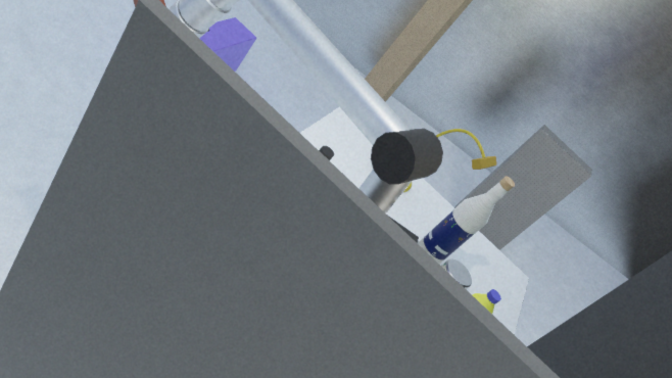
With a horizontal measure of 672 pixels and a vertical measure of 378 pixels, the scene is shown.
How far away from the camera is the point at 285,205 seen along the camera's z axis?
50.4 centimetres

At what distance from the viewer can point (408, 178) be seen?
2.519ft

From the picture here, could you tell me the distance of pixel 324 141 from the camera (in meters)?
1.552

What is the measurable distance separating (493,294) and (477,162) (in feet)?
1.086

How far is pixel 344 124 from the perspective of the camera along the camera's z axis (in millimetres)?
1673

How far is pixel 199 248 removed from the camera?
566 millimetres

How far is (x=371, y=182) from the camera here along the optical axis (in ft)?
2.695

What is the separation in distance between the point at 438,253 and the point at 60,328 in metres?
0.905

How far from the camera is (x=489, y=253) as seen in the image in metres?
1.674

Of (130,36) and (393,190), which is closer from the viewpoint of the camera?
(130,36)

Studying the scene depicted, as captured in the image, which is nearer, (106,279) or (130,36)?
(130,36)

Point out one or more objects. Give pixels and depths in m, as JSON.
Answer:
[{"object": "bottle", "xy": [463, 222], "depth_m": 1.353}]

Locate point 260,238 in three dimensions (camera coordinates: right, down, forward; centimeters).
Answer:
(-6.6, 4.4, 53.0)

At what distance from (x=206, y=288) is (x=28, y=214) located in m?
1.537

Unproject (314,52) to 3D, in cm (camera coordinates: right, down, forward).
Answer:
(-3.1, -19.8, 86.2)

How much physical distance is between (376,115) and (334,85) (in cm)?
8.2

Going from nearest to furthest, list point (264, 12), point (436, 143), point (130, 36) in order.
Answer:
point (130, 36)
point (436, 143)
point (264, 12)

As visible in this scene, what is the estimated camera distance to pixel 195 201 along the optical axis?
1.788 feet
